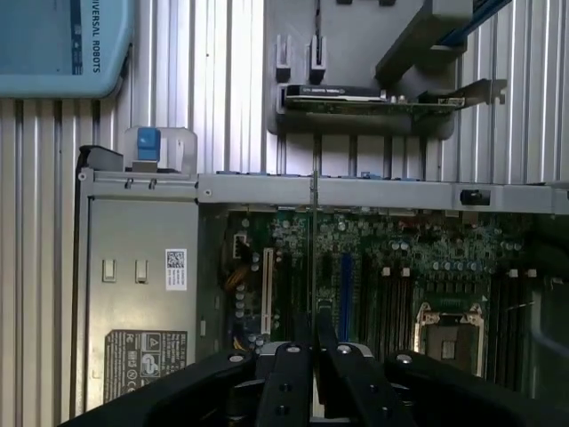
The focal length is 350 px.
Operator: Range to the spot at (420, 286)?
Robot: 37.2cm
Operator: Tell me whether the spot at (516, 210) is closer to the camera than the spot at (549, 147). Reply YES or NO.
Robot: YES
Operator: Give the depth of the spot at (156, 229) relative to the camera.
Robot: 21.3cm
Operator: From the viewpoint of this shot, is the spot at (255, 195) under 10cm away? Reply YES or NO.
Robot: NO
